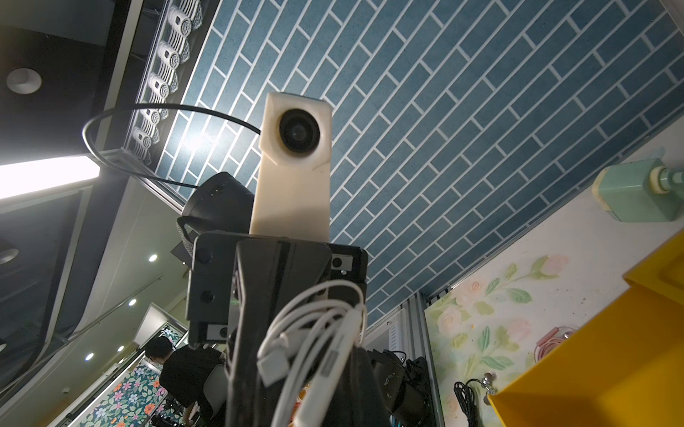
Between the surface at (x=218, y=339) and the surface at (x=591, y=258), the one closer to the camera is the surface at (x=218, y=339).
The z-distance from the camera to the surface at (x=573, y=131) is 52.1 centimetres.
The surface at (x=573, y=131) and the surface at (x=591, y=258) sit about 28.5 centimetres from each other.
